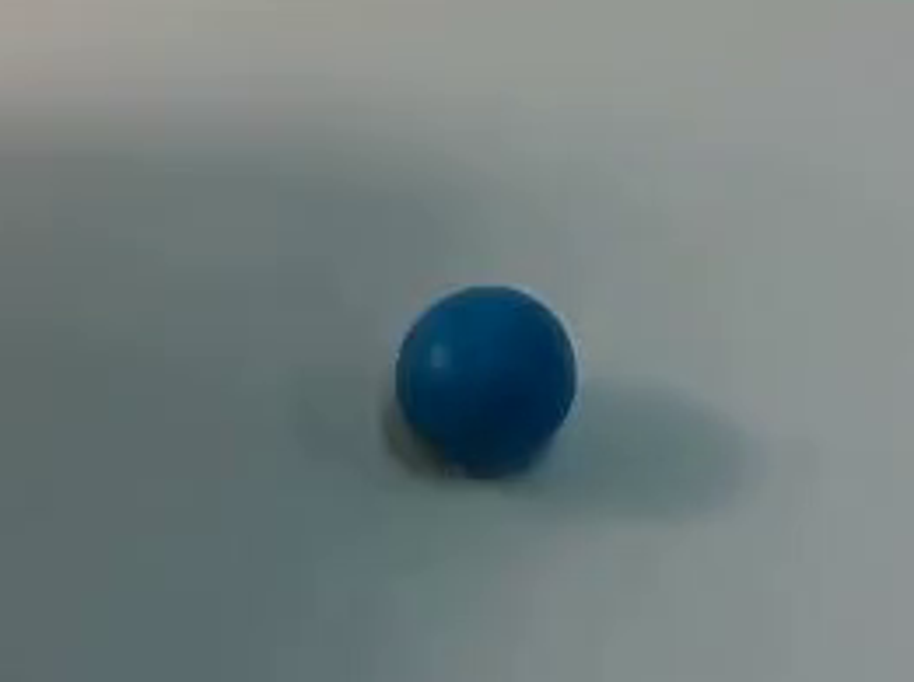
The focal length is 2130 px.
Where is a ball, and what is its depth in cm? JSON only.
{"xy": [485, 372], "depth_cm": 50.0}
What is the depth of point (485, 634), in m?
0.496
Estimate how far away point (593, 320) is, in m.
0.567
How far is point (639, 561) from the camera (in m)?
0.511
